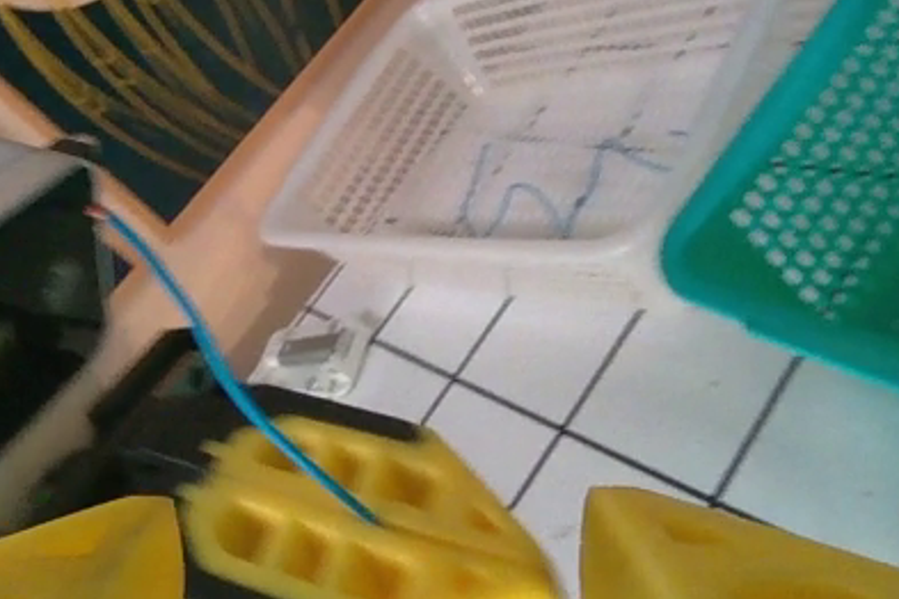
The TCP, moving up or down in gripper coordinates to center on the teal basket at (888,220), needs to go 126 millimetres down.
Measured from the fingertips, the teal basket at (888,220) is 424 millimetres away.
